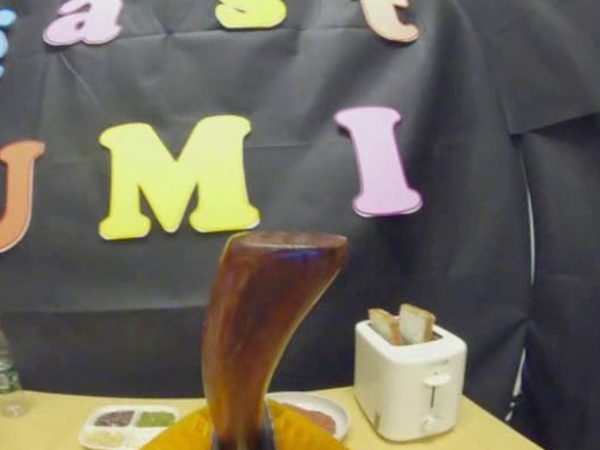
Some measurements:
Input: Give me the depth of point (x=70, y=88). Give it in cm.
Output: 72.7 centimetres
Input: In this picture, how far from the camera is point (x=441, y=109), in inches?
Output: 36.1 inches
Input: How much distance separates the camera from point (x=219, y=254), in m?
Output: 0.795 metres
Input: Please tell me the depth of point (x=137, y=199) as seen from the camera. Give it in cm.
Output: 76.0 centimetres
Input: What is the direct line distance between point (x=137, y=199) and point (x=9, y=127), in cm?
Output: 41.8 centimetres
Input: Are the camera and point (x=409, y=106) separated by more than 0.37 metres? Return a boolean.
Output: True
